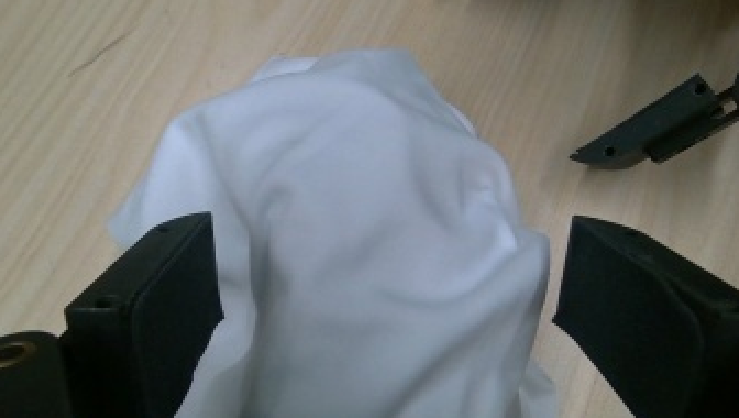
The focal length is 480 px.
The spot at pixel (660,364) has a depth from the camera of 0.074 meters.
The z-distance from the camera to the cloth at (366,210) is 0.103 meters.
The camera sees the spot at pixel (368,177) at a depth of 0.105 meters.
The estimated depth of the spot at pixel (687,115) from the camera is 0.137 meters.
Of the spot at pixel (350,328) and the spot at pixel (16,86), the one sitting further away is the spot at pixel (16,86).
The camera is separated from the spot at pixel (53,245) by 0.165 meters.
